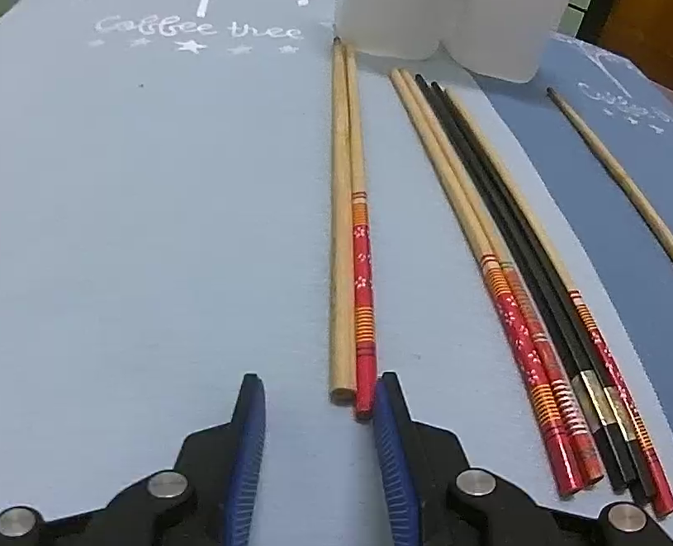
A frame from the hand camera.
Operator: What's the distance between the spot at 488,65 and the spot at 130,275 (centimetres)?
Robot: Roughly 26.4 cm.
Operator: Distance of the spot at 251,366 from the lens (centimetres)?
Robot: Roughly 13.5 cm.
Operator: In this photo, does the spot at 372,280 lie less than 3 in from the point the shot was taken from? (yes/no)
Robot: no
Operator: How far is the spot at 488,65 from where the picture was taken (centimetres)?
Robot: I'd estimate 30.2 cm.
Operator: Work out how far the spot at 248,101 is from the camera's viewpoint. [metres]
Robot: It's 0.225 m away.
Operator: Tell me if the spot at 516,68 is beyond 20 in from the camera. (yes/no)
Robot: no
